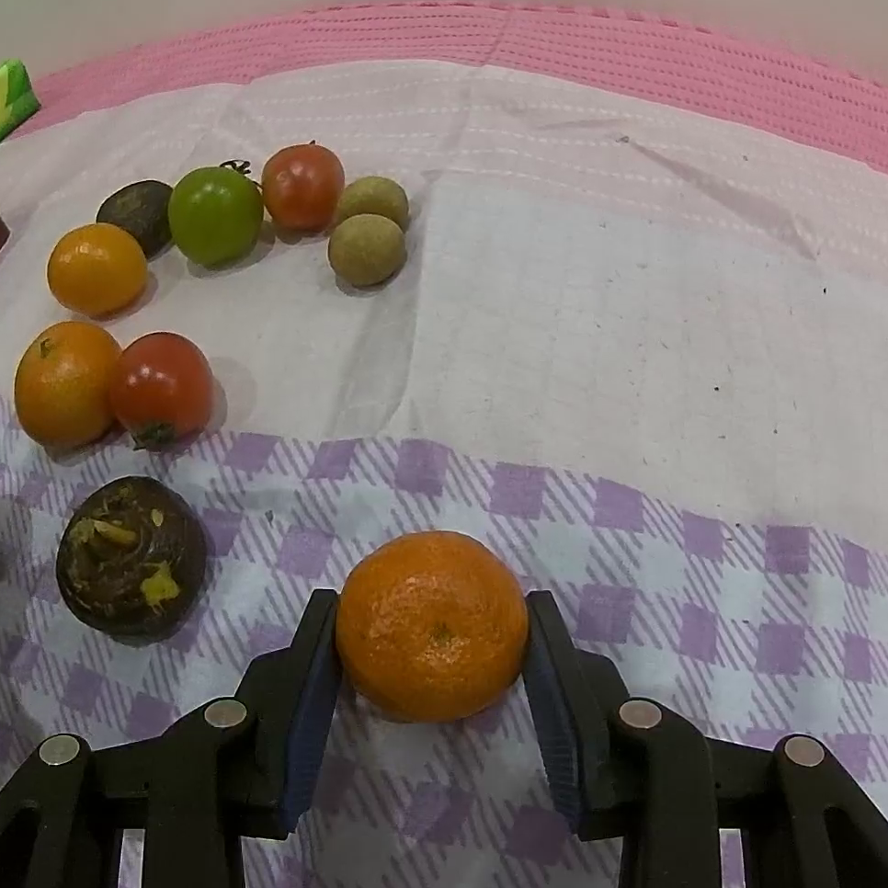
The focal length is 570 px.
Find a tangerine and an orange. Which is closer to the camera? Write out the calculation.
Tangerine: pixel (60, 391), depth ≈ 13.6 cm
Orange: pixel (433, 615), depth ≈ 9.8 cm
Comparison: 9.8 < 13.6
Closer to the camera: orange
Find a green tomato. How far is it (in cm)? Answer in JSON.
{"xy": [213, 208], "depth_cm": 17.0}
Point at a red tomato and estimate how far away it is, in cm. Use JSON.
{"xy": [300, 175], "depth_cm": 17.8}
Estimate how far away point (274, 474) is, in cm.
14.5
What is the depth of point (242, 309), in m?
0.18
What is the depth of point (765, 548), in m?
0.13
